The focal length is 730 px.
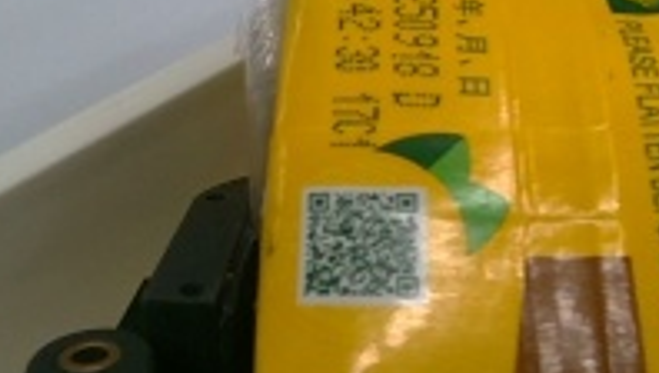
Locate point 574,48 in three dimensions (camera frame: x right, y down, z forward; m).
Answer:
(0.028, -0.016, 0.083)

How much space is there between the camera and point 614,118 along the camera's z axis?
0.259 ft

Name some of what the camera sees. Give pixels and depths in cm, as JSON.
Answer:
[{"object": "yellow drink carton", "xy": [470, 328], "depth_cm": 6.8}]

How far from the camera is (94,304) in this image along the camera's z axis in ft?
0.35

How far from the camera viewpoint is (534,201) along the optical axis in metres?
0.07

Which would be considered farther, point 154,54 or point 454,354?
point 154,54

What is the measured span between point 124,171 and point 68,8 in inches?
4.78

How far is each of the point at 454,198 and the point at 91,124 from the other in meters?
0.05

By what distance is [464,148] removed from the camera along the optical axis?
0.08 metres

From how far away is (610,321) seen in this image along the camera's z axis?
0.07m

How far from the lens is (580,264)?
7.1cm

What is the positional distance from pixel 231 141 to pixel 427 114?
3.0cm

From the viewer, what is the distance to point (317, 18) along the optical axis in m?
0.09

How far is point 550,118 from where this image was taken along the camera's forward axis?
79mm

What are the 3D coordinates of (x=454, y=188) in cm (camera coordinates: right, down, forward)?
(1.3, 0.0, 7.4)

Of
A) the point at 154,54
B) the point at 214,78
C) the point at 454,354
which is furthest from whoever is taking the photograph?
the point at 154,54
